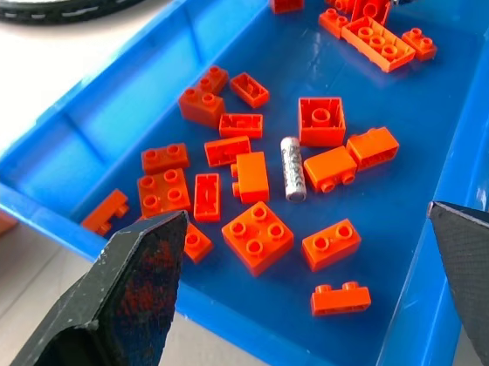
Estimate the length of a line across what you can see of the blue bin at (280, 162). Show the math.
Physical span ≈ 23.2 cm
Endpoints: (49, 109), (432, 198)
Span in the image = √((432 - 49)² + (198 - 109)²) = 393 px
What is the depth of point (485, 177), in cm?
16.8
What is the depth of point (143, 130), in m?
0.249
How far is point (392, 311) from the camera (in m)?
0.184
